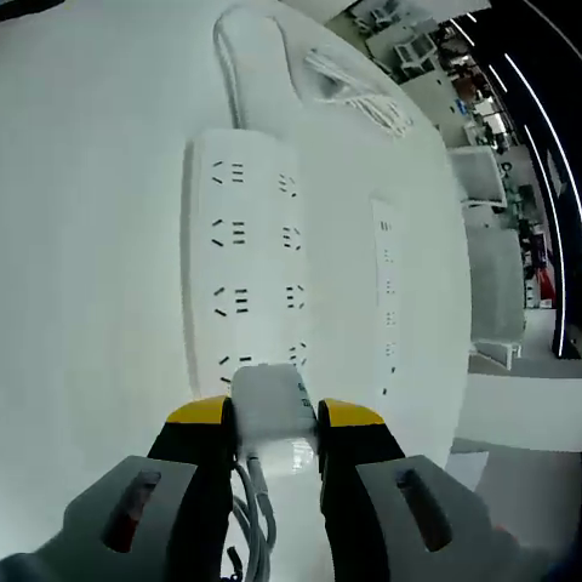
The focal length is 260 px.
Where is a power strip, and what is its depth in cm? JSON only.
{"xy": [246, 247], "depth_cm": 17.5}
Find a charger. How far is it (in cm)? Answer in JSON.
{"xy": [275, 406], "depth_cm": 9.1}
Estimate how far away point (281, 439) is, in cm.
7.9
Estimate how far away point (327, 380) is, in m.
0.26
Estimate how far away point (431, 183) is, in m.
0.48
